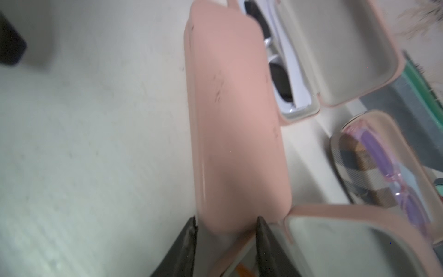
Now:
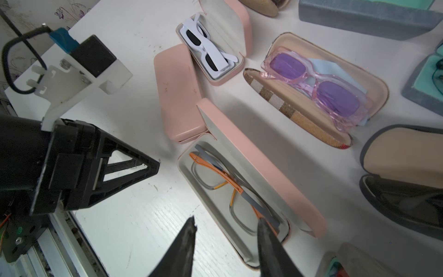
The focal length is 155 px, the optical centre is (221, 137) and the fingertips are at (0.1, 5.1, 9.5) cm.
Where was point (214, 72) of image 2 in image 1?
[282, 101]
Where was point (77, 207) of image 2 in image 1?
out of view
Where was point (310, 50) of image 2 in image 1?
[395, 147]
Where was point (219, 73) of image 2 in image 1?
[292, 109]
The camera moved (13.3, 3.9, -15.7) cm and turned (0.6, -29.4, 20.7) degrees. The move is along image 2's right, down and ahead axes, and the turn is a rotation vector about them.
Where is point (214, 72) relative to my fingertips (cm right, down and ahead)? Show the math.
In image 1: (282, 101)
Lens distortion: small
Without the rotation = (282, 101) rotated by (-0.6, 29.4, -20.7) degrees = (379, 42)
Parallax in x = 379 - 214 = 165 px
Pixels from centre = 379 - 221 = 158 px
Depth = (focal length * move right - pixels from centre * move ahead) / parallax = (155 * 13.3 - 158 * (-15.7)) / 165 = (2061.5 - (-2480.6)) / 165 = 4542.1 / 165 = 27.5 cm
Right of the camera ~ -1.3 cm
Down from the camera ~ -10.8 cm
Offset = (right, down, depth) - fingertips = (-1.3, -10.8, 27.5) - (0.1, 5.1, 9.5) = (-1.4, -15.9, 18.0) cm
Between the fingers? no
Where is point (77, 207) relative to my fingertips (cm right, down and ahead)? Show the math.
In image 1: out of view, so can't triangulate
Depth ~ 14.1 cm
Right of the camera ~ -13.2 cm
Down from the camera ~ 5.9 cm
Offset = (right, down, depth) - fingertips = (-13.2, 5.9, 14.1) - (0.1, 5.1, 9.5) = (-13.3, 0.8, 4.6) cm
Between the fingers? no
